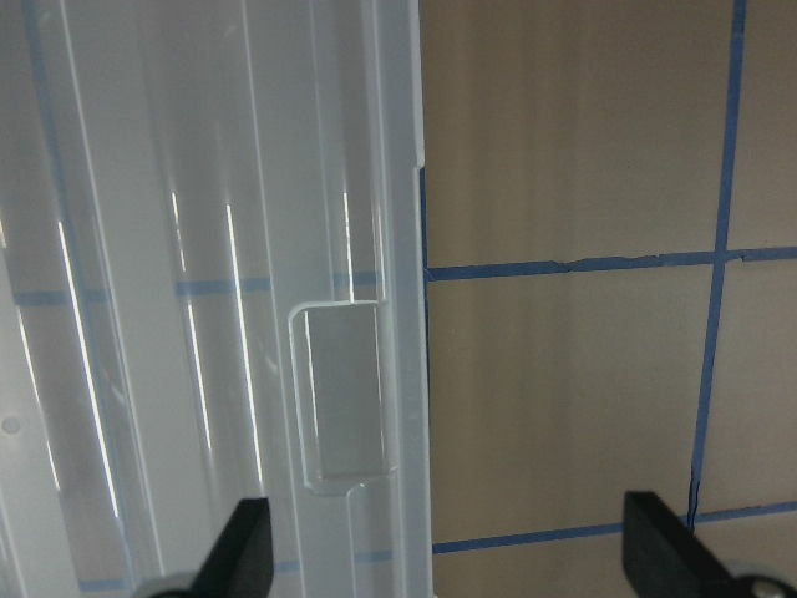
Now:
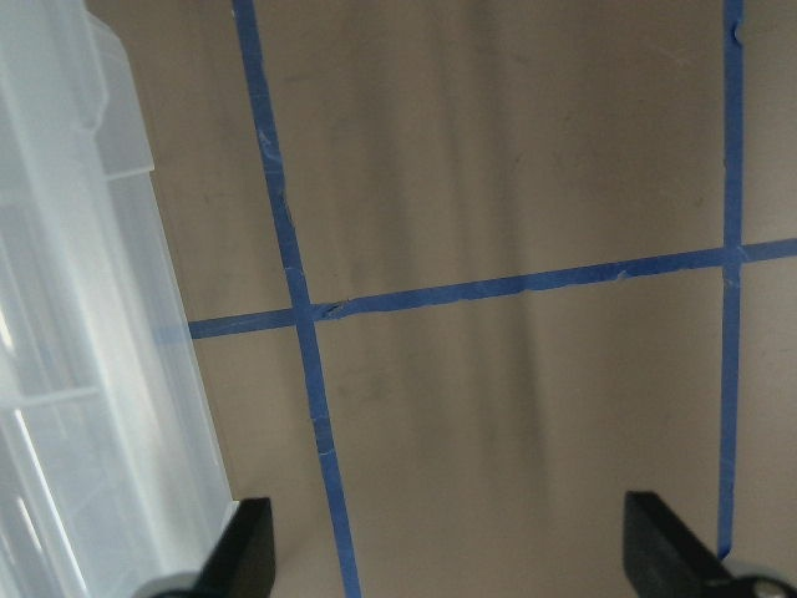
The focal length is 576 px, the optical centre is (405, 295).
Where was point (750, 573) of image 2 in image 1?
on the gripper
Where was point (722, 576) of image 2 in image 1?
on the gripper
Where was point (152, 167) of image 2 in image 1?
out of view
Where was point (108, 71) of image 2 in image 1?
out of view
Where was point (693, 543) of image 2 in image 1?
on the gripper
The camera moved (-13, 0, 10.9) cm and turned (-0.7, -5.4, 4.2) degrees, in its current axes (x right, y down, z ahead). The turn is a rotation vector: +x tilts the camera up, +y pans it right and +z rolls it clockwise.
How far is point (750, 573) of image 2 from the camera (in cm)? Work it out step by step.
Same point in image 1: it moves with the camera, so can't triangulate
Estimated depth ~ 37.4 cm
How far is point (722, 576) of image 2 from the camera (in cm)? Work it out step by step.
Same point in image 1: it moves with the camera, so can't triangulate
Estimated depth ~ 11.0 cm
